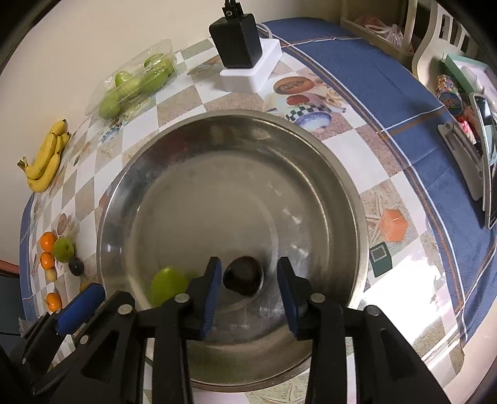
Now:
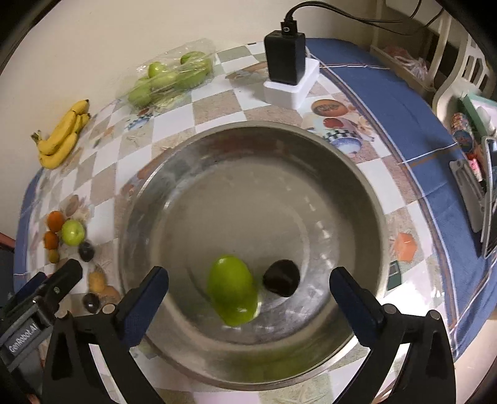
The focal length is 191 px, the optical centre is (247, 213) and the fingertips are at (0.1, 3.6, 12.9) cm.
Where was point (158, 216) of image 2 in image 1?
[129, 223]
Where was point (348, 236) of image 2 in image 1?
[320, 219]
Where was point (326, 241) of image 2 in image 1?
[296, 228]
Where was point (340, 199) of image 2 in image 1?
[307, 179]
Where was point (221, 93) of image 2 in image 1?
[184, 90]
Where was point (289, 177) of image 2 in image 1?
[251, 164]
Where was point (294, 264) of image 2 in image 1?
[254, 260]
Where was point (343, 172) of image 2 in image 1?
[304, 149]
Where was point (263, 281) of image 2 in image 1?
[223, 281]
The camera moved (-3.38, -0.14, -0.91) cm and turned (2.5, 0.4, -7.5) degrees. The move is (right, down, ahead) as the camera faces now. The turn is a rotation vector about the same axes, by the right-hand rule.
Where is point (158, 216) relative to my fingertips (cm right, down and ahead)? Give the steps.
Match in image 1: (129, 223)
Lens distortion: too large to triangulate
Depth ≈ 18.3 cm
Right of the camera ≈ -9.2 cm
Down from the camera ≈ 0.3 cm
From the fingertips = (right, down, depth) - fingertips = (-9.2, 0.3, 18.3) - (0.1, 3.6, 12.9) = (-9.3, -3.3, 5.4) cm
Is that point where the fingertips would close? no
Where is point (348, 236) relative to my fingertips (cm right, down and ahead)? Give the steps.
Match in image 1: (320, 219)
Lens distortion: too large to triangulate
Depth ≈ 14.8 cm
Right of the camera ≈ 8.8 cm
Down from the camera ≈ 2.0 cm
From the fingertips = (right, down, depth) - fingertips = (8.8, 2.0, 14.8) - (0.1, 3.6, 12.9) = (8.7, -1.6, 1.9) cm
Is that point where the fingertips would close? no
